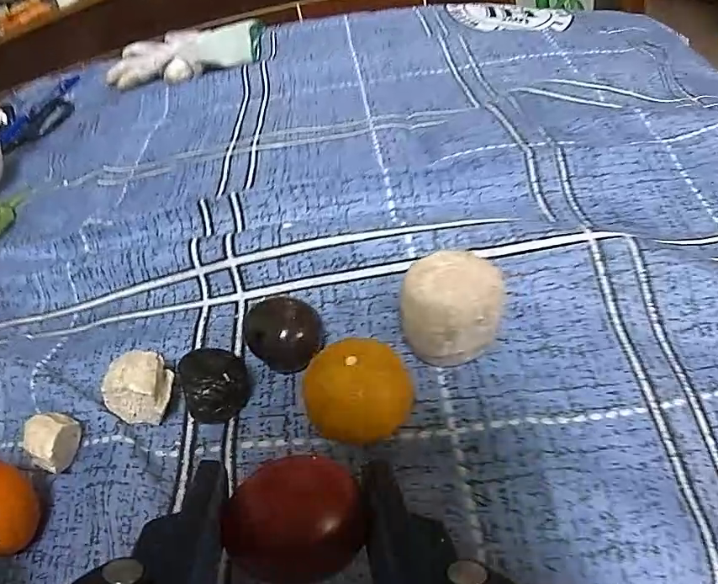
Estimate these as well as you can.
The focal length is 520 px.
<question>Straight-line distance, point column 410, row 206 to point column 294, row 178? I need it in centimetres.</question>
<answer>7.0 cm</answer>
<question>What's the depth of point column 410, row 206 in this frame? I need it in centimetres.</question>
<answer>That's 22.9 cm.</answer>
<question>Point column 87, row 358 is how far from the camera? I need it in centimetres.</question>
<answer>I'd estimate 18.7 cm.</answer>
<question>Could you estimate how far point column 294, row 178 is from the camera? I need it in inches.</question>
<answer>About 10.4 in.</answer>
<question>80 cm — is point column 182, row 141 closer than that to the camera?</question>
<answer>Yes.</answer>
